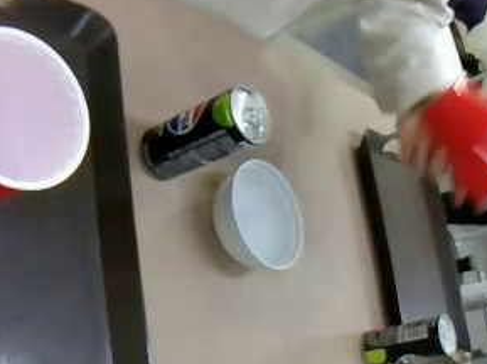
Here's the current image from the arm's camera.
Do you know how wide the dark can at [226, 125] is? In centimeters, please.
Approximately 5.0 cm.

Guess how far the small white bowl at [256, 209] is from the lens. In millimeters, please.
Approximately 633 mm.

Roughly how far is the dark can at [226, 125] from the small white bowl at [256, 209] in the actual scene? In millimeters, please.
Approximately 163 mm.

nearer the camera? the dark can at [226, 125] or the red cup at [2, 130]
The red cup.

